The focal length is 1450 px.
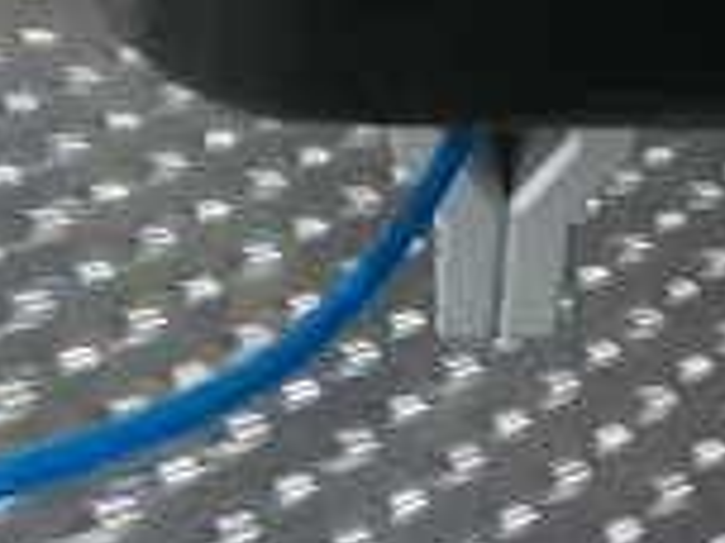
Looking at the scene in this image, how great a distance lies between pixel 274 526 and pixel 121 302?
52 millimetres

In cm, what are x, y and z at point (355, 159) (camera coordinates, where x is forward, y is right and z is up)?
(30.2, -0.1, 2.3)

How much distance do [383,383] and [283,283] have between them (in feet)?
0.092

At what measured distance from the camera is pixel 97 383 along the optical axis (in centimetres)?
25.2

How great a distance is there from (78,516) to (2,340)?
0.037m

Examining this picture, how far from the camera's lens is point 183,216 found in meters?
0.280

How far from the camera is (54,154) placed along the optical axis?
11.13 inches

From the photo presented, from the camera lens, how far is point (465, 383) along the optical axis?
27.4cm

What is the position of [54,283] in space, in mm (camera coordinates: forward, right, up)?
(263, -55, -2)

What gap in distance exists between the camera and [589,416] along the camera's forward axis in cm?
27.3

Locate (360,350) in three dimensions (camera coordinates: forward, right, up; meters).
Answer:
(0.269, 0.000, -0.015)

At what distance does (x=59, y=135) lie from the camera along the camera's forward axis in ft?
0.938

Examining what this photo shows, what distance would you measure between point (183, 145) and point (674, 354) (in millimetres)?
107

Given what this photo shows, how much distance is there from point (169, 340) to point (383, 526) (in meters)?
0.051

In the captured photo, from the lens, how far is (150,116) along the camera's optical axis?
295 millimetres

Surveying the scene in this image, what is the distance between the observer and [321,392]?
0.859ft

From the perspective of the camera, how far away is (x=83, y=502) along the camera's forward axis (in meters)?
0.236
